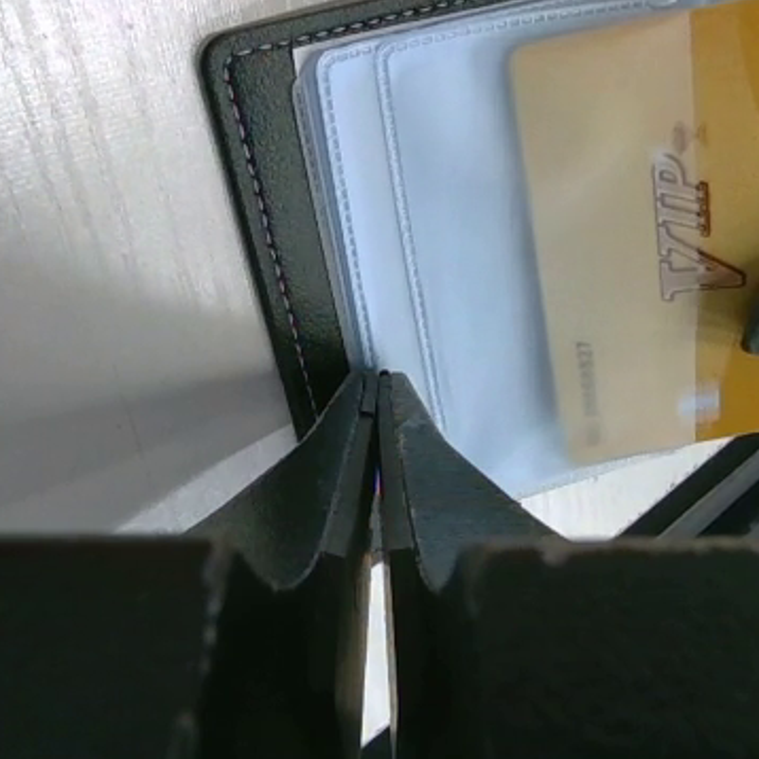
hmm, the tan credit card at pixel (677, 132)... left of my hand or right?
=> Easy: right.
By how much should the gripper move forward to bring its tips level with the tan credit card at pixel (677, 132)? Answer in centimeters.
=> 3.1 centimeters.
